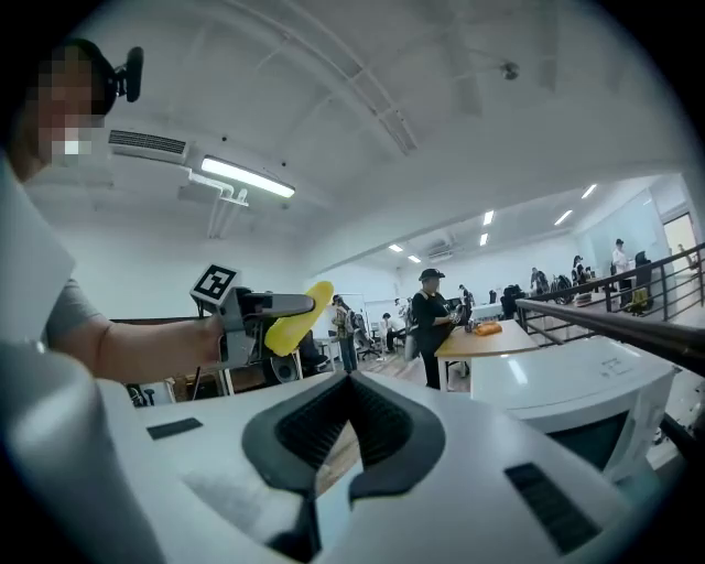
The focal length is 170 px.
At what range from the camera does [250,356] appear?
20.4cm

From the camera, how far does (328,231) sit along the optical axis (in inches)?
120.43

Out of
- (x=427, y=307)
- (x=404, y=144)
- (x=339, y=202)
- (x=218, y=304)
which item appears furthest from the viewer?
(x=339, y=202)

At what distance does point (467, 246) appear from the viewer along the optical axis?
5261 mm

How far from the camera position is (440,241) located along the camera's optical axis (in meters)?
5.687

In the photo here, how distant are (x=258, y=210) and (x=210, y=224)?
2.851 feet

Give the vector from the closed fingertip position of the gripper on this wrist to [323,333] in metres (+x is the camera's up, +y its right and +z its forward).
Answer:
(-0.975, -0.635, 3.514)

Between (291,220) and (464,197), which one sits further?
(291,220)

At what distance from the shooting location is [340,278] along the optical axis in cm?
437.9

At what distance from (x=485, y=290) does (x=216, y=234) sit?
294.82 inches

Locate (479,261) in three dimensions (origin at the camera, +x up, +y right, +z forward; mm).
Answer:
(907, 4520, 5049)

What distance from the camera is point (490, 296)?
15.694 feet

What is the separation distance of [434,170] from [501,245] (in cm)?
476.9

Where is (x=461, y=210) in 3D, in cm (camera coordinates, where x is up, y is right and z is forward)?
(94.4, 134.6, 174.8)

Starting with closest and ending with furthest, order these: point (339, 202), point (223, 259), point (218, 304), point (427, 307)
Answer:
point (218, 304) → point (427, 307) → point (223, 259) → point (339, 202)

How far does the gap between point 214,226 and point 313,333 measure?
8.830ft

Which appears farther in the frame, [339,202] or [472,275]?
[472,275]

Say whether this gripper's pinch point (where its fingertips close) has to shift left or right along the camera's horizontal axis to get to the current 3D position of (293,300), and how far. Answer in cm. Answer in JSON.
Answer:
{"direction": "left", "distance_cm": 7.8}

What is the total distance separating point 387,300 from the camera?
5658 millimetres

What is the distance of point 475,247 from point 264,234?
6478mm

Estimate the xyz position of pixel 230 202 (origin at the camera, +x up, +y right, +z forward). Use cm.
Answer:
(105.2, -149.9, 166.7)

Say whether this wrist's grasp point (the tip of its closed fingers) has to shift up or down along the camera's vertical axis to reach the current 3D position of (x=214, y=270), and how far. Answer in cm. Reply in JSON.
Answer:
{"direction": "up", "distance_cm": 7.8}

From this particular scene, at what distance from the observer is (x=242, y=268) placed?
2608 millimetres

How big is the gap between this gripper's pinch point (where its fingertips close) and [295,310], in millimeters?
147

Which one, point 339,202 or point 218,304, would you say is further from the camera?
point 339,202

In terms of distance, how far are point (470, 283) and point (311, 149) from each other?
243.16 inches

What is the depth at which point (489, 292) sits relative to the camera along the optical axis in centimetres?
486.3
